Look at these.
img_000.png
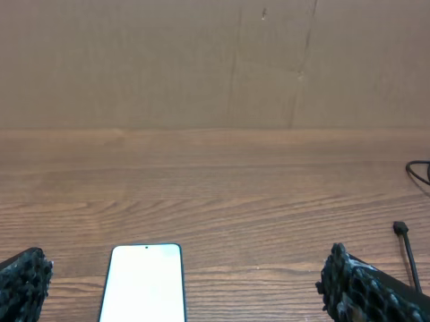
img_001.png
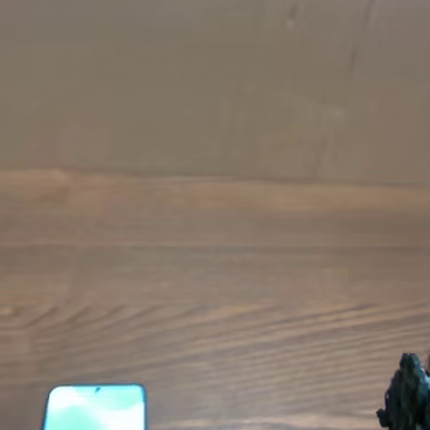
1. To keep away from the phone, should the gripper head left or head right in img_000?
Right
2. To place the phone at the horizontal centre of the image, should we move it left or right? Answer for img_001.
Right
